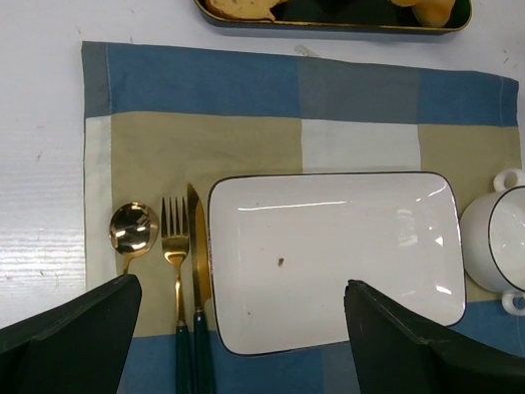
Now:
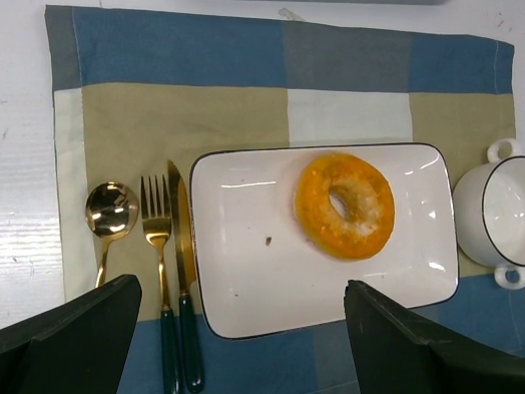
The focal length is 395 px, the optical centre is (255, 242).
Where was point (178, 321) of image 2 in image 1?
[193, 336]
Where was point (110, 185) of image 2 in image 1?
[134, 206]
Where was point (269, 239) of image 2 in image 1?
[281, 260]
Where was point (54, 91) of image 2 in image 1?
[86, 118]
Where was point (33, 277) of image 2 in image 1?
[58, 290]
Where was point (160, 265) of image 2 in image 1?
[177, 282]
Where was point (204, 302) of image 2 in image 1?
[218, 319]
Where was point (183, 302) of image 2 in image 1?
[198, 318]
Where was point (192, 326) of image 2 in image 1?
[206, 342]
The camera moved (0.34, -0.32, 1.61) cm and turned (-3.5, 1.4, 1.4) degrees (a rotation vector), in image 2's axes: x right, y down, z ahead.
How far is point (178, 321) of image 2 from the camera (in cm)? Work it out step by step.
In image 1: (193, 336)
Lens distortion: small
Corrected for the turn = (193, 336) rotated by (3.5, -1.4, -1.4) degrees = (186, 313)
Disparity in x = 186 - 178 = 8 px, too small to triangulate
Depth by eye ≈ 33.2 cm
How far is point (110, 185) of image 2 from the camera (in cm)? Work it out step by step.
In image 1: (134, 206)
Lens distortion: small
Corrected for the turn = (134, 206) rotated by (3.5, -1.4, -1.4) degrees = (121, 184)
Disparity in x = 121 - 110 = 11 px
Pixels from centre = 121 - 255 = -134 px
Depth = (focal length · move right - pixels from centre · move ahead) / disparity = (395 · 0.34 - (-134) · 1.61) / 11 = (134.3 - (-215.74)) / 11 = 350.04 / 11 = 31.8 cm
